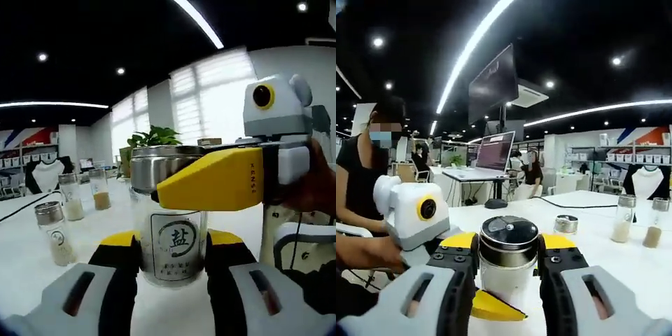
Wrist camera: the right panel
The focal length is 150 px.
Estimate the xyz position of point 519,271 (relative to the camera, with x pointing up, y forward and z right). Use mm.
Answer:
(-75, 88, 11)

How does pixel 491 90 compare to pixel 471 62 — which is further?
pixel 471 62

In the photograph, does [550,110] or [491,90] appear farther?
[550,110]

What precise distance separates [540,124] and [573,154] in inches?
66.59

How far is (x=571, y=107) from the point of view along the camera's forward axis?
3.883m

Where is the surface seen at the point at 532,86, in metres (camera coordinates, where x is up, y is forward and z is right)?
(1.713, 2.729, 0.585)

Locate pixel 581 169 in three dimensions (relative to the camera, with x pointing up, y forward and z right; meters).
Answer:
(-0.065, 4.904, 2.829)

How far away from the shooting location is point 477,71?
2.563m

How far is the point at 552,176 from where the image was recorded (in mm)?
2597

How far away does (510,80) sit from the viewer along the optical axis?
623 mm

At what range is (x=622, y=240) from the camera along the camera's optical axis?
0.250 m

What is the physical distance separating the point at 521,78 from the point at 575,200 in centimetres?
296.4

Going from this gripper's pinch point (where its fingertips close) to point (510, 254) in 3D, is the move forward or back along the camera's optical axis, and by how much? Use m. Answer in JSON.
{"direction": "back", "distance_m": 0.040}

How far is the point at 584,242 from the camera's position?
294mm

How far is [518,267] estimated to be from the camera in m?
0.088

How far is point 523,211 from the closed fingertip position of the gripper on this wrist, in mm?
461

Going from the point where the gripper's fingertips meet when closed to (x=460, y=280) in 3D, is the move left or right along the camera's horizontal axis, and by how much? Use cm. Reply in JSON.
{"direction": "left", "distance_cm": 3.5}

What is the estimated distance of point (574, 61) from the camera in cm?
195.1

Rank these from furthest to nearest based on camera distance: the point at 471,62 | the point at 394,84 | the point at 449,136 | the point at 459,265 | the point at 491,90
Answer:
the point at 449,136 > the point at 394,84 > the point at 471,62 > the point at 491,90 > the point at 459,265

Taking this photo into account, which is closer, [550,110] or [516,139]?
[516,139]

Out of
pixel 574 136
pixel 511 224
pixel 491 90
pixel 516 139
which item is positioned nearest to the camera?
pixel 511 224

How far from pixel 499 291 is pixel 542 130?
20.180ft

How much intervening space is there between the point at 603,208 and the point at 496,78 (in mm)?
879

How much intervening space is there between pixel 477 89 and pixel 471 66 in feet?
6.970

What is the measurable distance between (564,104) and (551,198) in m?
3.846

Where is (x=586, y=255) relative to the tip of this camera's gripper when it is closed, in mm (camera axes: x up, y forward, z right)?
(-131, 109, 158)

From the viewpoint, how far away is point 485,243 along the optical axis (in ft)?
0.305
